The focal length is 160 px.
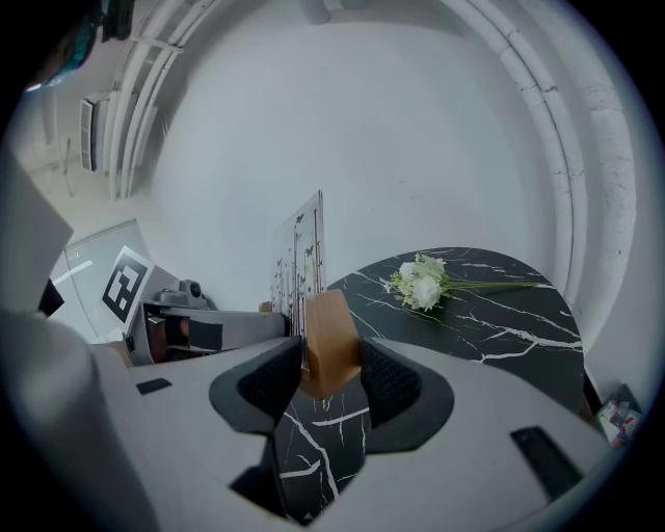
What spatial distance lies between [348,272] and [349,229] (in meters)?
0.220

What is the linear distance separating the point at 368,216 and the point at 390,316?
1.447ft

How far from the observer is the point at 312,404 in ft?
0.756

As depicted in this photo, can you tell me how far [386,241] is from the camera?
2.172 feet

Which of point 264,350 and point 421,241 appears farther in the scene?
point 421,241

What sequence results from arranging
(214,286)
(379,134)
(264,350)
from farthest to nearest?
1. (214,286)
2. (379,134)
3. (264,350)

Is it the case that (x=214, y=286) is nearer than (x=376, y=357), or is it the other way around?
(x=376, y=357)

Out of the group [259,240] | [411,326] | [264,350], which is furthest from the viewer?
[259,240]

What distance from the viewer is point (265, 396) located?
0.215 feet

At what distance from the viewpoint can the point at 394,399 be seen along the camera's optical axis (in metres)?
0.068

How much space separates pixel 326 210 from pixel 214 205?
86.9cm

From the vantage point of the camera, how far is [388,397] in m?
0.073

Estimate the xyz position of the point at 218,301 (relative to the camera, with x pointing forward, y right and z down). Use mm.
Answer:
(1463, -1234, 418)

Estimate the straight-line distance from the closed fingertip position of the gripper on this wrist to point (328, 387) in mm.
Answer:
37

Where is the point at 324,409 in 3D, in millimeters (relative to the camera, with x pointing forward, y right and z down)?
(213, -13, 253)

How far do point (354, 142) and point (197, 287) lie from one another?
27.42 inches

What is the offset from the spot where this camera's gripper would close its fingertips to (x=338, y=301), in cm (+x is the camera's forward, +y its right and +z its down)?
(0.0, 1.1, -2.6)

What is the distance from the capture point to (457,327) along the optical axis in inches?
9.12

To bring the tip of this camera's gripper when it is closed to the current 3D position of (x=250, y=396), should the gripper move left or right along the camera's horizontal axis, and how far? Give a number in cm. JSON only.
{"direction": "left", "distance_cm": 3.1}

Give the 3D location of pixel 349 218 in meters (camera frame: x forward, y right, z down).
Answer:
(0.681, 0.077, -0.200)

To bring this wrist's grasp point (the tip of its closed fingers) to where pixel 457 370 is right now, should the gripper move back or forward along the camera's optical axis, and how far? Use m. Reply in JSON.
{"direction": "back", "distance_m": 0.053}

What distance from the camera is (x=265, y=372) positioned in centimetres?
6.8

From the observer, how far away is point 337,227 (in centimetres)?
71.4

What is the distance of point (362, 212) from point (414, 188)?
0.234 metres

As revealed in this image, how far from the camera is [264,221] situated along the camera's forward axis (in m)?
0.837

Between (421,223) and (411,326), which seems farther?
(421,223)

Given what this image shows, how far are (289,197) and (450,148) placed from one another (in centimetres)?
73.4
